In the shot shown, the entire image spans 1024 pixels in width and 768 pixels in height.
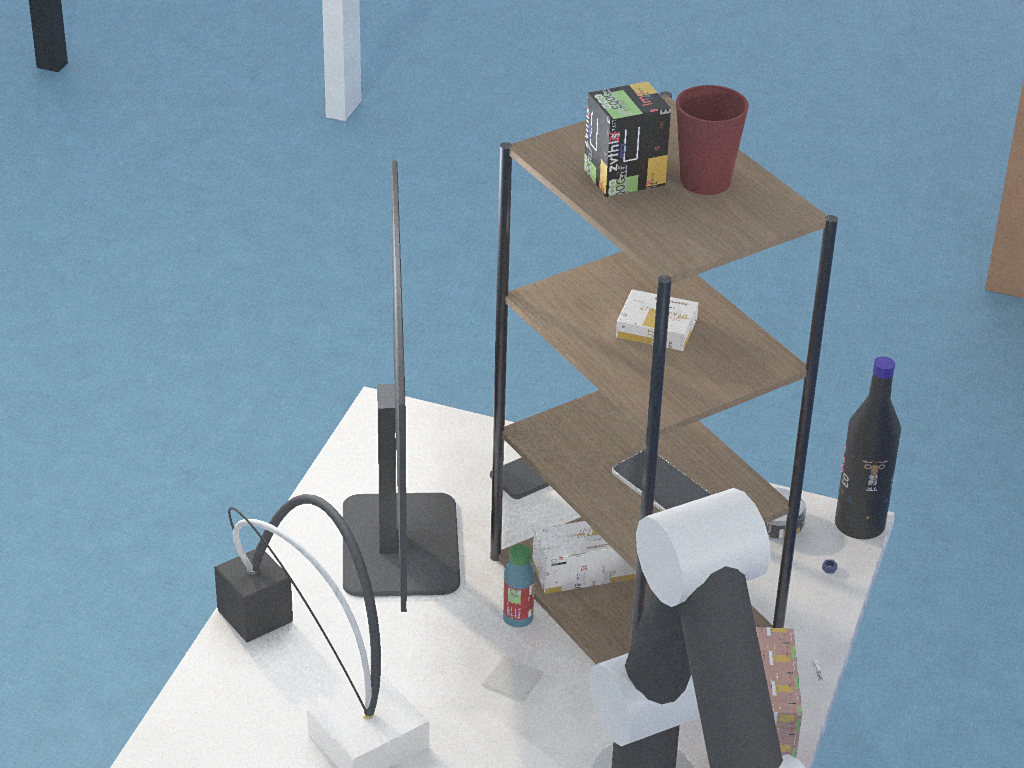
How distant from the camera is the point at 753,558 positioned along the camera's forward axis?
2601 millimetres

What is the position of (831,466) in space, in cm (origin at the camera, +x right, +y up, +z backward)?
(69.8, -18.0, -499.7)

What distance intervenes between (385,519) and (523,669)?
31.2cm

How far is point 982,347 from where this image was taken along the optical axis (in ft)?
17.577

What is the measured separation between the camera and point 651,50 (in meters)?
6.436

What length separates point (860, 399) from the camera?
5189mm

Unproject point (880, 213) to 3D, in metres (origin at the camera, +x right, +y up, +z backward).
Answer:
(0.935, 0.432, -5.801)

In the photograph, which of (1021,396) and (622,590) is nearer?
(622,590)

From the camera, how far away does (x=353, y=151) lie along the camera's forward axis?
5.976m

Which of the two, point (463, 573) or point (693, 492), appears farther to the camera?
point (463, 573)

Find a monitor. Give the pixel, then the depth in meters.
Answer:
(422, 508), 3.419 meters

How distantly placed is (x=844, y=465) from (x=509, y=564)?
21.12 inches

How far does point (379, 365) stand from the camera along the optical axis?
17.216 feet

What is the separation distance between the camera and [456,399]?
515.4cm

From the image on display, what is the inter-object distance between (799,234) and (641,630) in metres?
0.518

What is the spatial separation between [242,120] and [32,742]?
7.428ft

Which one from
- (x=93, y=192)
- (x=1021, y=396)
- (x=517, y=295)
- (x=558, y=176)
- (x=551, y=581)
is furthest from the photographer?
(x=93, y=192)

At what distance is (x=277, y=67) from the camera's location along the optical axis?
631.2cm
